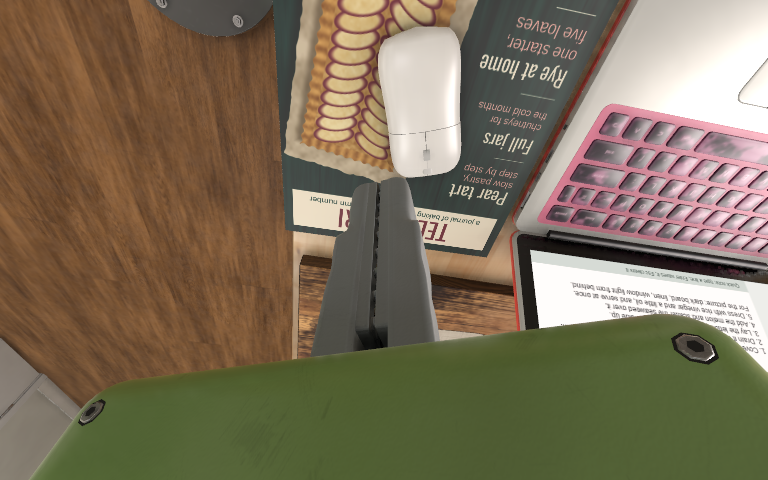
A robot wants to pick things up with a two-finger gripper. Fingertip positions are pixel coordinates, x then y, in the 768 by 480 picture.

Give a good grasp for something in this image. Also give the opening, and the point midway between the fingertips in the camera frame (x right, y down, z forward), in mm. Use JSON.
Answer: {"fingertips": [[373, 117], [472, 101]], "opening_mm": 76, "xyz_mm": [29, -101, 233]}

